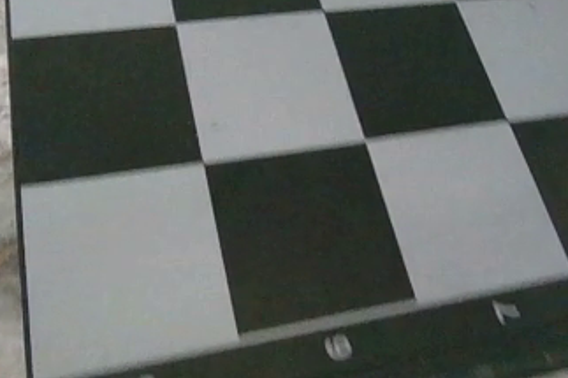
chessboard (x, y): (294, 71)
